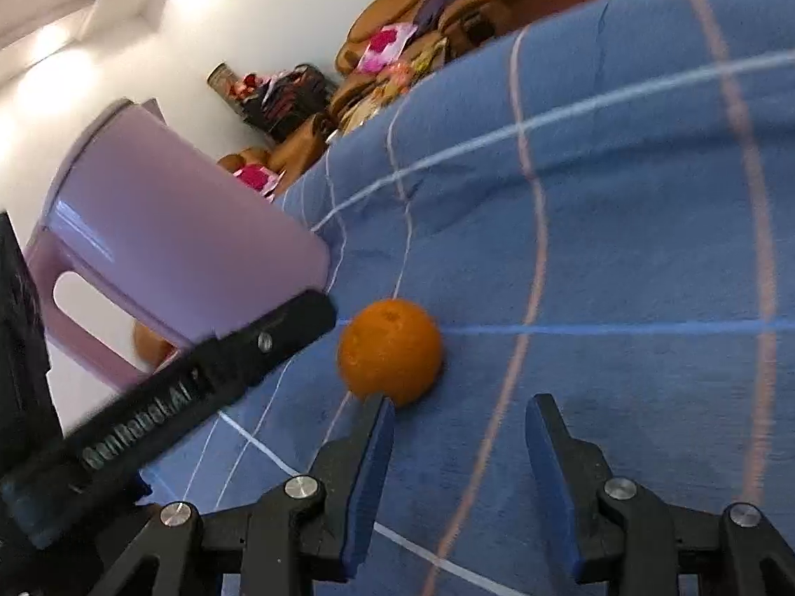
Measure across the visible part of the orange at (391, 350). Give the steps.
True span ≈ 4.5 cm
Edge pixels: (339, 338), (441, 363)
Apparent span = √((441 - 339)² + (363 - 338)²) = 105 px
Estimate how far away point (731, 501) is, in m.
0.085
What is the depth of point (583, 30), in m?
0.149
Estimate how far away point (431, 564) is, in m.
0.128
